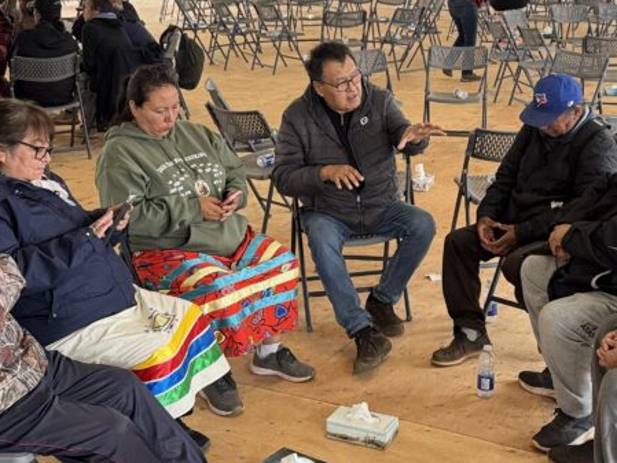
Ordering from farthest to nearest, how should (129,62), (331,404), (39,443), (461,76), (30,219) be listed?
1. (461,76)
2. (129,62)
3. (331,404)
4. (30,219)
5. (39,443)

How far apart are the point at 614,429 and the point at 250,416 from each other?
145 cm

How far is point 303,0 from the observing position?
40.9 ft

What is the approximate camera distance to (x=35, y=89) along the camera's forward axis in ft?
22.8

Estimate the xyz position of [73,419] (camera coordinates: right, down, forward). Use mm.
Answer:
(-610, 492, 2528)

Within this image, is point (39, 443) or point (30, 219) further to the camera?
point (30, 219)

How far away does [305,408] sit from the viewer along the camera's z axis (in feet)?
11.6

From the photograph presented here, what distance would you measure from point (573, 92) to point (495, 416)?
1.23 metres

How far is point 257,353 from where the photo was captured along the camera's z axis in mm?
3759

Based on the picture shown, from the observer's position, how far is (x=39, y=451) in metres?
2.49

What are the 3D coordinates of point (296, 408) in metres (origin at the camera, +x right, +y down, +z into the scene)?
(-0.04, 0.66, 3.53)

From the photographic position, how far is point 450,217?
5.47 meters

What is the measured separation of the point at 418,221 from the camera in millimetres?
3889

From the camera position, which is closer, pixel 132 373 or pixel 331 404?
pixel 132 373

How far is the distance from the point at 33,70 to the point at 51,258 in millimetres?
4216

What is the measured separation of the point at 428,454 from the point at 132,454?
3.54 ft

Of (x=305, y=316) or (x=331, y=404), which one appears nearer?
(x=331, y=404)

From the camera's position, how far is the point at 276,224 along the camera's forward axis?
18.4 ft

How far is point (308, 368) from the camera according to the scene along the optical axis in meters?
3.73

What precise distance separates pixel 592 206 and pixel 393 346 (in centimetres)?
110

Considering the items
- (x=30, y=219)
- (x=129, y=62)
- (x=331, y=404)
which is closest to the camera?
(x=30, y=219)

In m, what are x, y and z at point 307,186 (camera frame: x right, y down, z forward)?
(0.00, -0.19, 3.88)

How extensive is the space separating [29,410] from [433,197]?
374cm
